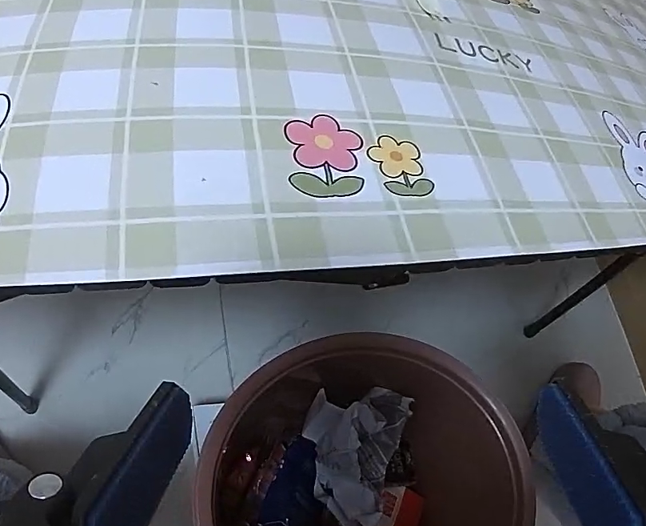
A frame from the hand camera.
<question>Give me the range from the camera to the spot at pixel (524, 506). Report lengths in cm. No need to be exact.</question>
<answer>Estimated at 34 centimeters.</answer>
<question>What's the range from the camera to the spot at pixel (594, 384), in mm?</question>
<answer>Its depth is about 739 millimeters.</answer>
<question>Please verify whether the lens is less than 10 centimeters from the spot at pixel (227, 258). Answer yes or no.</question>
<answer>No</answer>
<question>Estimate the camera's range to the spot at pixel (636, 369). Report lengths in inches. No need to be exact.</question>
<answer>The spot at pixel (636, 369) sits about 34 inches away.</answer>
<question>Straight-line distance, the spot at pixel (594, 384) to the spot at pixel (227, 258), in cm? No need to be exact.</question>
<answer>Just about 76 centimeters.</answer>
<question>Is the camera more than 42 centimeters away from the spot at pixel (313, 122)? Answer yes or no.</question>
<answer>No</answer>
